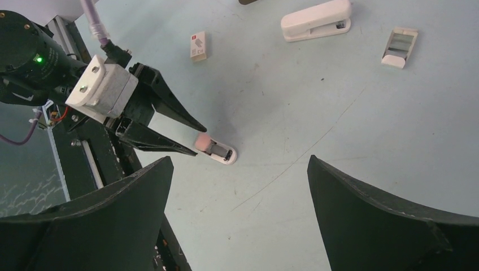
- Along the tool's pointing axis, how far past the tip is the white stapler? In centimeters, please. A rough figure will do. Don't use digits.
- Twenty-nine centimetres.
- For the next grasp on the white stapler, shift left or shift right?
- Right.
